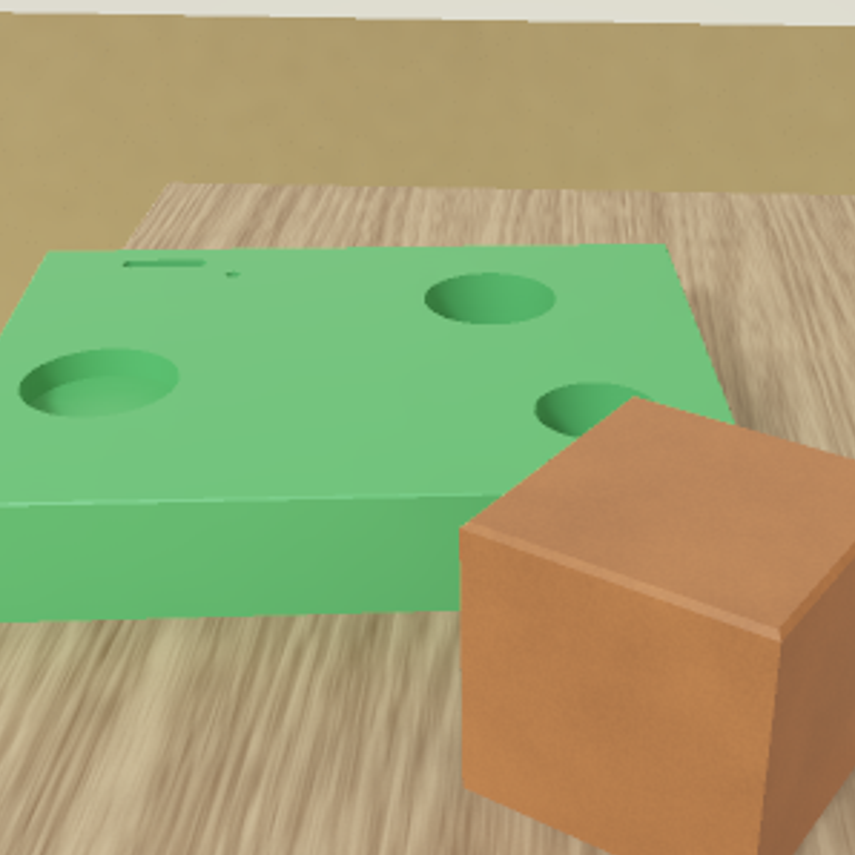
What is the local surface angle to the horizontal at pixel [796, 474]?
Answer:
0°.
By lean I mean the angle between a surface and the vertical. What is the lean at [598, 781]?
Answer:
0°.
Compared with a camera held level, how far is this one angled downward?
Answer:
28°.
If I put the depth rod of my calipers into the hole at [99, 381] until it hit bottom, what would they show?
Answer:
0.007 m.
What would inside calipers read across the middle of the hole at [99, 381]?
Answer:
0.037 m.
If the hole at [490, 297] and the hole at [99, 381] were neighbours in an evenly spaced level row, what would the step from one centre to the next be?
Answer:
0.106 m.
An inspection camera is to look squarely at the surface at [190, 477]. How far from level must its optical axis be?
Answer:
90°.
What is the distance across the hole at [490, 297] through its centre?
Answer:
0.035 m.
